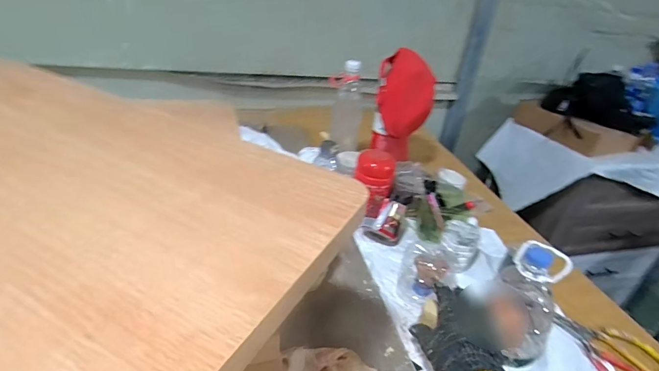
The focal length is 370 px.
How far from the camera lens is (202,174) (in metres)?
0.317

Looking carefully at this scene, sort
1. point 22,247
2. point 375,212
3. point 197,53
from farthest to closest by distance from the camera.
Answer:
point 197,53 > point 375,212 > point 22,247

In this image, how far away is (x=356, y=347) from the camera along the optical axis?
531mm

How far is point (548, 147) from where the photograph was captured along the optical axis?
1.196 m

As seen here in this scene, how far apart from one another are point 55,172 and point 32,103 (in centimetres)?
15.8

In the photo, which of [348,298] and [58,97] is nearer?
[58,97]

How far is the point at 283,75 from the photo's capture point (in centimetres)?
127.9

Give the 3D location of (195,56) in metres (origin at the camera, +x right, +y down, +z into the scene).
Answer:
(-0.426, -0.410, 1.182)

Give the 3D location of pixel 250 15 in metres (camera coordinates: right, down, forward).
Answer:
(-0.246, -0.532, 1.162)

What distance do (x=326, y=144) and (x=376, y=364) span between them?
0.354 meters

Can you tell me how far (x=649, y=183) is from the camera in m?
1.196

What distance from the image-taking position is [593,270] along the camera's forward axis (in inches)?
56.49

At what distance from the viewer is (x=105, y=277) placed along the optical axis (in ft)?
0.698

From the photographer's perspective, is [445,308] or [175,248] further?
[445,308]

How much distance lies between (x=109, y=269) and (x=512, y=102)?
161.6 cm

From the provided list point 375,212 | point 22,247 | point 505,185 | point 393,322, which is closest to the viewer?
point 22,247

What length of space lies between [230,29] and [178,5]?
0.158 m

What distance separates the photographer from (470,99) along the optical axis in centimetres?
143.2

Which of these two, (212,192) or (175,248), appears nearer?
(175,248)

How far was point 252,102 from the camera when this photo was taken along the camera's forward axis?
1255 mm

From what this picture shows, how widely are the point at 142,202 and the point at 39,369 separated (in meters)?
0.129

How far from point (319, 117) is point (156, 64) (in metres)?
0.533

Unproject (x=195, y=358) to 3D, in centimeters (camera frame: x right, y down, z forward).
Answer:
(-6.4, 8.2, 17.7)
